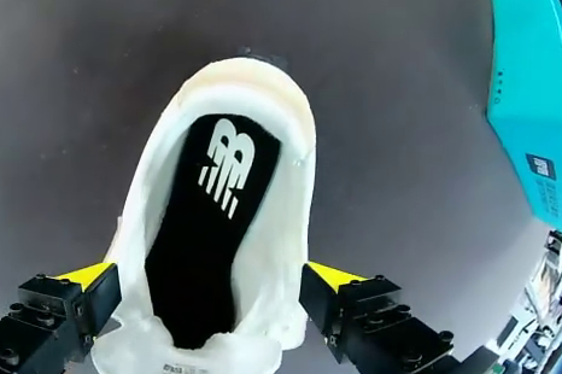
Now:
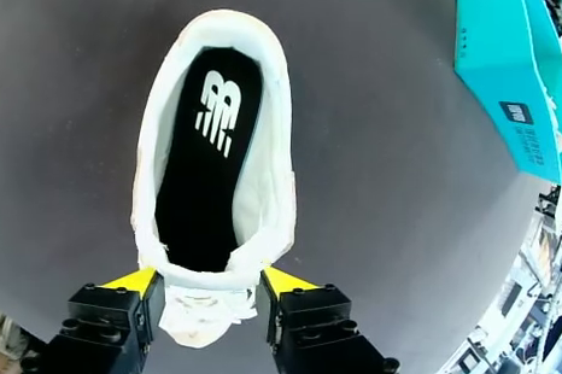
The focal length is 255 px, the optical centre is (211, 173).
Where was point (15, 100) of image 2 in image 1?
[12, 114]
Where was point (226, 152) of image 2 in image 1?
[230, 213]
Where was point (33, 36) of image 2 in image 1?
[33, 47]
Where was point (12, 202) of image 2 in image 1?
[8, 216]
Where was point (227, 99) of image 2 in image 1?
[238, 154]
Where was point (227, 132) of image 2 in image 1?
[234, 191]
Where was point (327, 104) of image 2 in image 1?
[347, 155]
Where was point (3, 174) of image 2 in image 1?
out of view
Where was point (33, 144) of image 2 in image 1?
[29, 163]
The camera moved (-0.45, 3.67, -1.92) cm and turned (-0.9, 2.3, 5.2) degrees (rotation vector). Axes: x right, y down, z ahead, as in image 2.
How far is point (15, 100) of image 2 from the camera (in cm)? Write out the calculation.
Same point in image 1: (12, 114)
Lens distortion: too large to triangulate
Estimated depth ≈ 22.1 cm
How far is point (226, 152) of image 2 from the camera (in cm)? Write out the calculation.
Same point in image 1: (230, 213)
Lens distortion: small
Corrected for the turn = (230, 213) rotated by (0.9, -2.3, -5.2) degrees = (223, 207)
Parallax in y = 207 − 152 = 55 px
Pixels from centre = 207 − 173 = 34 px
Depth = (focal length × move down − pixels from centre × move ahead) ÷ parallax = (255 × 3.67 − 34 × (-1.92)) ÷ 55 = (935.85 − (-65.28)) ÷ 55 = 1001.13 ÷ 55 = 18.2 cm
